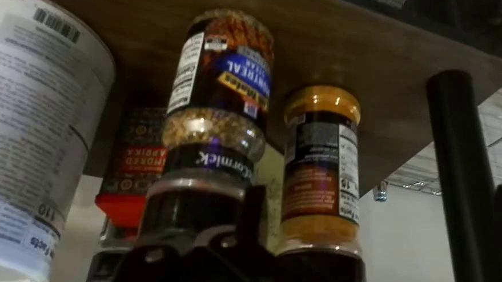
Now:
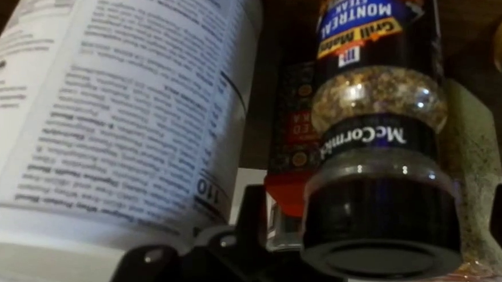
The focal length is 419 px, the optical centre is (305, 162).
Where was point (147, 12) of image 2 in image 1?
[15, 81]
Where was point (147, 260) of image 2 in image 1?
on the gripper
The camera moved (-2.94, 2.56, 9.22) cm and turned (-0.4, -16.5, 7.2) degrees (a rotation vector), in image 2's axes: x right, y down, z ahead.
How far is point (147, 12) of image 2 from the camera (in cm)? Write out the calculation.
Same point in image 1: (15, 81)
Lens distortion: small
With the camera's turn undone = (15, 81) rotated by (0.4, 16.5, -7.2) degrees = (160, 114)
Parallax in y = 114 - 12 = 102 px
Pixels from centre = 114 - 162 = -48 px
Depth = (focal length * move down - pixels from centre * move ahead) / parallax = (419 * 2.56 - (-48) * 9.22) / 102 = (1072.64 - (-442.56)) / 102 = 1515.2 / 102 = 14.9 cm
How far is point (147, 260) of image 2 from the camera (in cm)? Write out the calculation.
Same point in image 1: it moves with the camera, so can't triangulate
Depth by eye ~ 10.4 cm
